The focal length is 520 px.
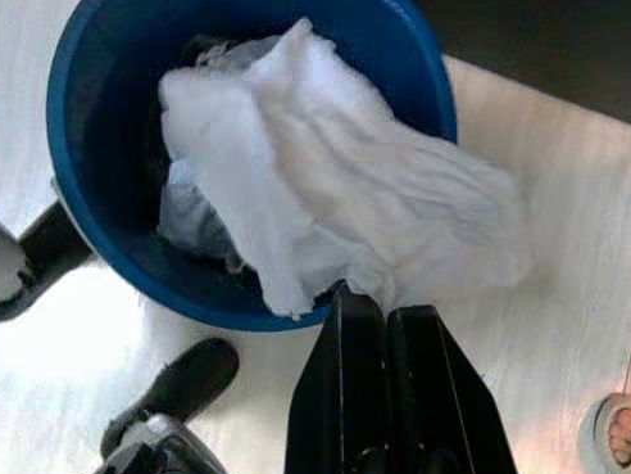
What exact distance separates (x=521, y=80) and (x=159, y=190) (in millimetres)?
472

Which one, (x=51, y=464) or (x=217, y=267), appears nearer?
(x=217, y=267)

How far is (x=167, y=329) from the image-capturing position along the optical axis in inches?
24.00

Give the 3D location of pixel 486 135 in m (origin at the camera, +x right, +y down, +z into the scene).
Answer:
(0.216, -0.128, 0.646)

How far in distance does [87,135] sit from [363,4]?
8.93 inches

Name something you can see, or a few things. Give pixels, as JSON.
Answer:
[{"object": "white tissue", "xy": [358, 204]}]

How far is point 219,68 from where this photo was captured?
427 millimetres

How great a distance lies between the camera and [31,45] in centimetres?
58.2

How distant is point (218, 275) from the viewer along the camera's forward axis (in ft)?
1.532

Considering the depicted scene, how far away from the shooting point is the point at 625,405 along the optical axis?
0.664 meters

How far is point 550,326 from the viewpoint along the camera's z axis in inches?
26.20

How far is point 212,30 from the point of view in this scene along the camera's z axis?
0.458m

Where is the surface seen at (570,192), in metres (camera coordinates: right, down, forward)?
(0.332, -0.059, 0.664)

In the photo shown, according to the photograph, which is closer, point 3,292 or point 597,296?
point 3,292

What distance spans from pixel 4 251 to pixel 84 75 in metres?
0.134

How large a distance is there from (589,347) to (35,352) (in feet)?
2.219

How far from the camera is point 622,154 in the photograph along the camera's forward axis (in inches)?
26.49
